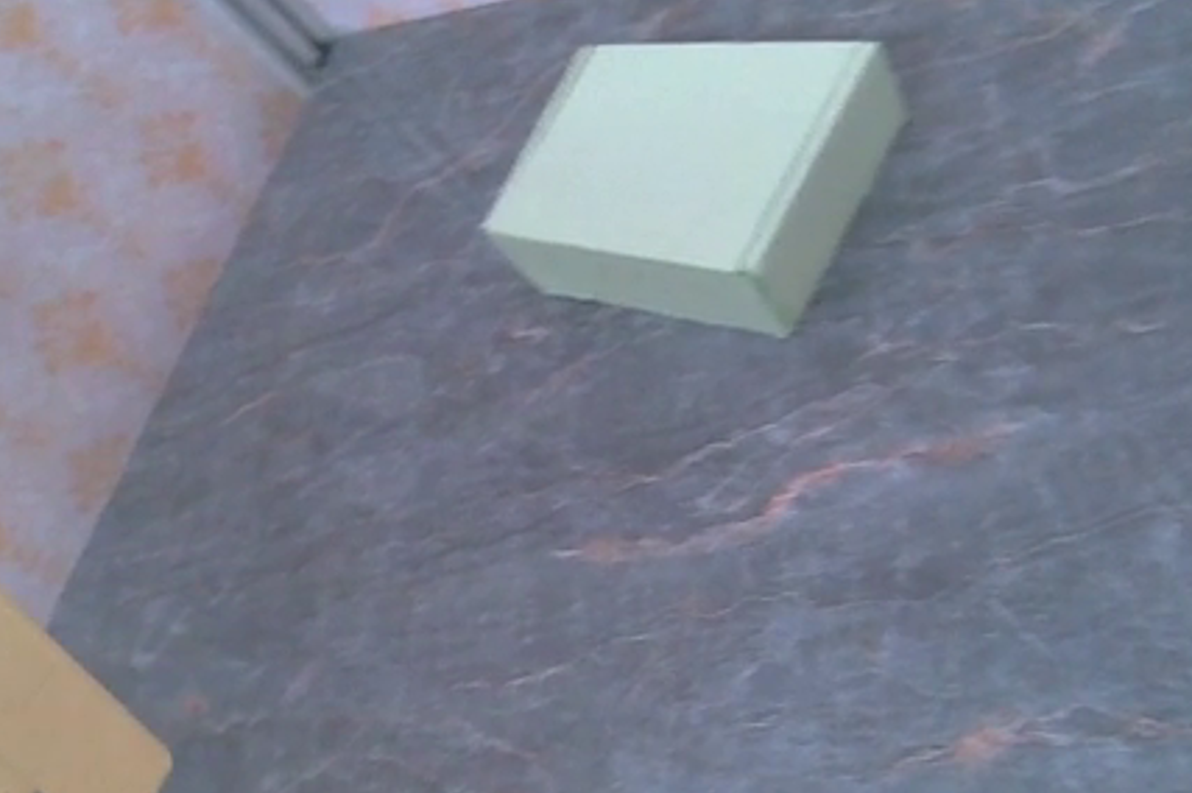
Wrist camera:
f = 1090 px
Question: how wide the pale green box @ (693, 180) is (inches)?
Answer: 4.3 inches

